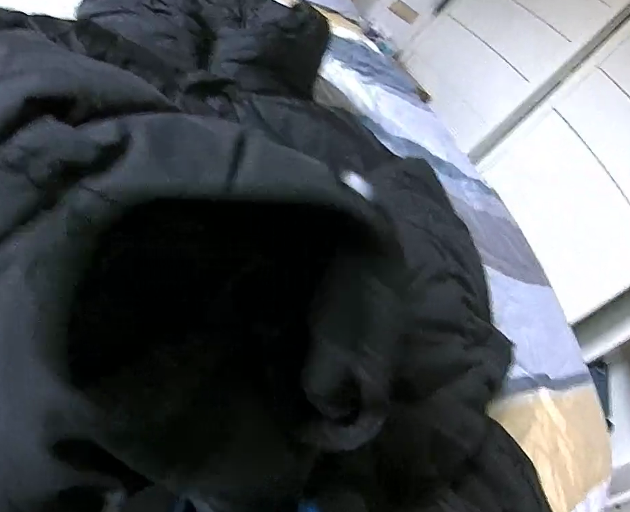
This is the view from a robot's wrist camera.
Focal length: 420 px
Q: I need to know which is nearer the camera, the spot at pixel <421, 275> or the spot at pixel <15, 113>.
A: the spot at pixel <15, 113>
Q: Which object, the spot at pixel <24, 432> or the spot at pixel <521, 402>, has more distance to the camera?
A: the spot at pixel <521, 402>
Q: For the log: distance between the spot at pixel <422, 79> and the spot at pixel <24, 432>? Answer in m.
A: about 2.276 metres
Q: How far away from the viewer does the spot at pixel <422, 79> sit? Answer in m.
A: about 2.019 metres
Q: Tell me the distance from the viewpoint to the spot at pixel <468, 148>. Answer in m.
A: about 1.770 metres
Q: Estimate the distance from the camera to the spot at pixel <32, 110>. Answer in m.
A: about 0.124 metres
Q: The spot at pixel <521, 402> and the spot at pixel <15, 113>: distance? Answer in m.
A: about 0.534 metres
